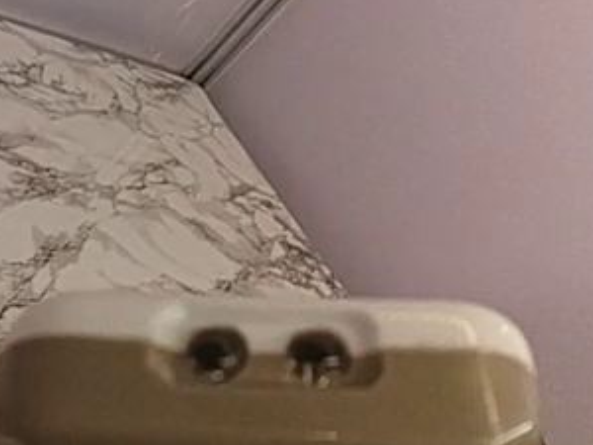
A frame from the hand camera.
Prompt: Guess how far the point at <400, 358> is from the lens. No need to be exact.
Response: 2 in

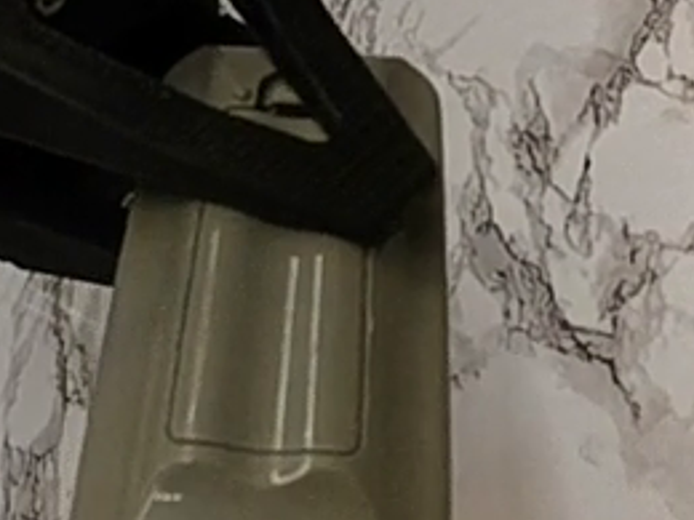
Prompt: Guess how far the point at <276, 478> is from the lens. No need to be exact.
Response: 4 in

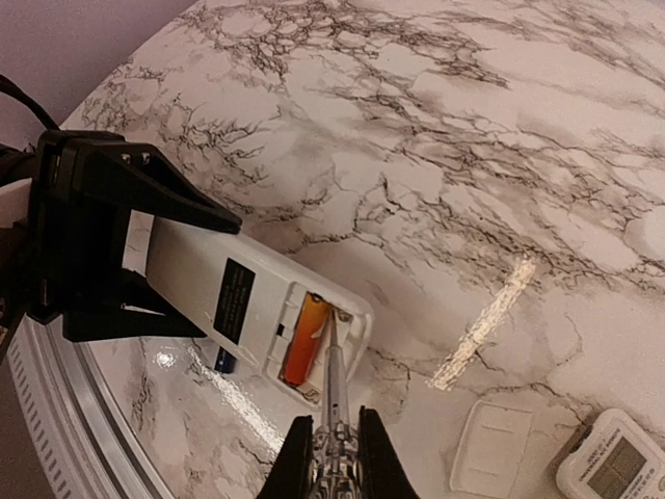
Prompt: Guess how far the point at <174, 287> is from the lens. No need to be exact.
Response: 7 in

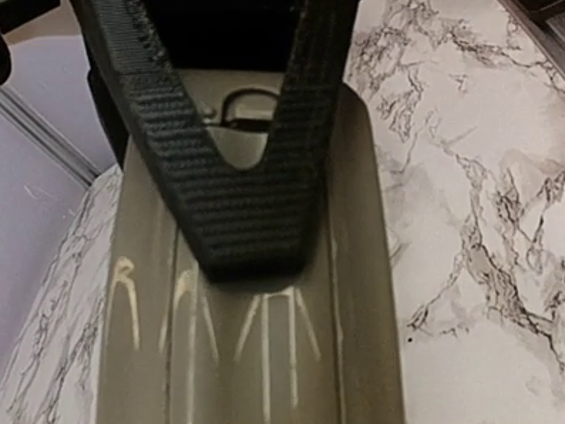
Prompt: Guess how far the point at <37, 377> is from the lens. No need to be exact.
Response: 19 in

